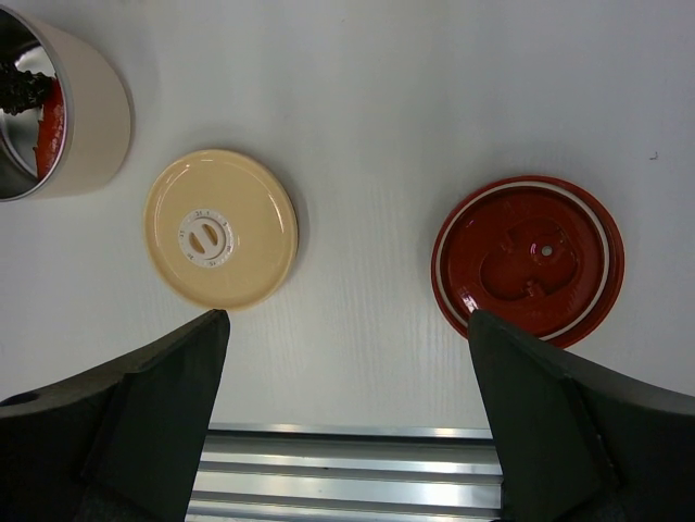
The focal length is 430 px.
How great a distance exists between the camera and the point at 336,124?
28.2 centimetres

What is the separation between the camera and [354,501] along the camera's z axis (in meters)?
0.340

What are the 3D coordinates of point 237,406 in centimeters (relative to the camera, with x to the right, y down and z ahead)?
(-9.2, 11.2, 33.9)

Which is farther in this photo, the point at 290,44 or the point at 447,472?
the point at 447,472

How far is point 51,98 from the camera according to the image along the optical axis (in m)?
0.275

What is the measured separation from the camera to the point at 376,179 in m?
0.285

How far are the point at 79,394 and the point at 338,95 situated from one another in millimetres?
246

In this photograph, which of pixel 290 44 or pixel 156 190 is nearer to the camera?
pixel 290 44

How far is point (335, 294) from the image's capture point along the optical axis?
0.306 meters

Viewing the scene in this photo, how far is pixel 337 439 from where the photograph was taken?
33.5 centimetres

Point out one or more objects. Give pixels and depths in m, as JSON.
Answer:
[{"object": "red lid", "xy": [529, 259], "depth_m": 0.275}]

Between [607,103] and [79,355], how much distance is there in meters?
0.432

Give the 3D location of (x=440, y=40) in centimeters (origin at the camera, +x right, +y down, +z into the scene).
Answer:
(5.5, -13.9, 26.2)

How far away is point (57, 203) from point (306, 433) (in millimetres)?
265

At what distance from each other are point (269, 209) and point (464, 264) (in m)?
0.136

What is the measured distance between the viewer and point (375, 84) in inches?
10.75

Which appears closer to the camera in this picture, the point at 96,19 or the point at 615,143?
the point at 615,143

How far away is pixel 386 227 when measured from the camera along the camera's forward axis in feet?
0.955
